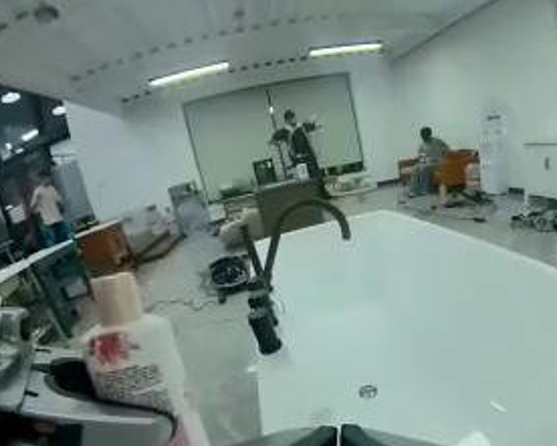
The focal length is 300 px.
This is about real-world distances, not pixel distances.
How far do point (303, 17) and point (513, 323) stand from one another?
4628 mm

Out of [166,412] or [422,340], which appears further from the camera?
[422,340]

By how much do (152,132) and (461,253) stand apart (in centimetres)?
636.4

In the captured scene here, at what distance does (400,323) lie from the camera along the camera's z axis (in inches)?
48.59

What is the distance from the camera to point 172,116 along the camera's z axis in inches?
237.76

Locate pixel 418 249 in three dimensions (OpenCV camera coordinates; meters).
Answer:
(0.565, 0.095, 1.149)

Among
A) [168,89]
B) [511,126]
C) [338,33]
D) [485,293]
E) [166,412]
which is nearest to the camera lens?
[166,412]

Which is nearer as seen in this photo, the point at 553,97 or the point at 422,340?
the point at 422,340

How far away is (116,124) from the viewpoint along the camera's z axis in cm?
606.7

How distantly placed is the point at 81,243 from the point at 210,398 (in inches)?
134.49

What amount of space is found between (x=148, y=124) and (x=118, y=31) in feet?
9.475

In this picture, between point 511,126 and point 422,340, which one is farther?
point 511,126

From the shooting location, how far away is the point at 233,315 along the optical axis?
2140mm

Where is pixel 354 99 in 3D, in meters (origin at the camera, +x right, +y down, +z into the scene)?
(1.419, -2.488, 5.894)

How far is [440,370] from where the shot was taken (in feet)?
2.908

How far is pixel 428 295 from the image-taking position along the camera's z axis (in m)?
1.080

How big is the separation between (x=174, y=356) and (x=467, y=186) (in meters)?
4.803

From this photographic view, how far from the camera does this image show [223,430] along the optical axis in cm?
109.2

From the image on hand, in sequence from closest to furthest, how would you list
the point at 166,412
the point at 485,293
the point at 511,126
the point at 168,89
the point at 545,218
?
the point at 166,412, the point at 485,293, the point at 545,218, the point at 511,126, the point at 168,89

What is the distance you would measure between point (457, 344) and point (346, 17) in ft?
15.557

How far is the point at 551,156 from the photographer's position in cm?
237.6

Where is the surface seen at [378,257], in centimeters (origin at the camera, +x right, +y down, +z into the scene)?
(49.6, 16.5, 146.3)

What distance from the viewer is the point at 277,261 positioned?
1.479 m
